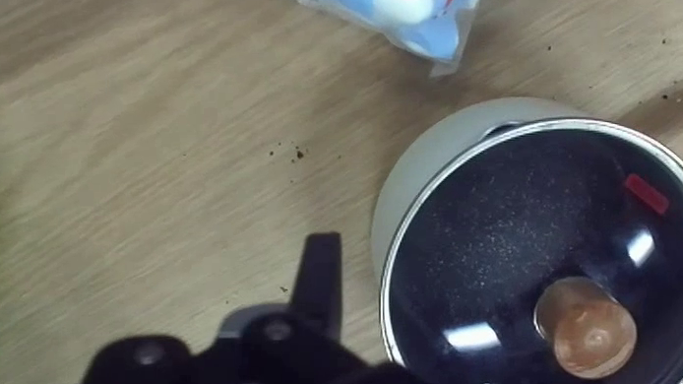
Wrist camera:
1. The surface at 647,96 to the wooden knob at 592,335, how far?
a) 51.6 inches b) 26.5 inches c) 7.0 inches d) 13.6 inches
c
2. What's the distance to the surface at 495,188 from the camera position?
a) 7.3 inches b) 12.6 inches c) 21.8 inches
b
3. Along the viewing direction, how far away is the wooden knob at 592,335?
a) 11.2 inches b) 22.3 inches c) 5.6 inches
a
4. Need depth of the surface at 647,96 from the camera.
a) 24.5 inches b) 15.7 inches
b
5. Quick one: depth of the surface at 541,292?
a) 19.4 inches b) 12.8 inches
b
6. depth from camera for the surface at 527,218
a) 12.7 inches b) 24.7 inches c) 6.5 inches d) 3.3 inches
a
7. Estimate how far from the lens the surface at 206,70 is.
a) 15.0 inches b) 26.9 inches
a
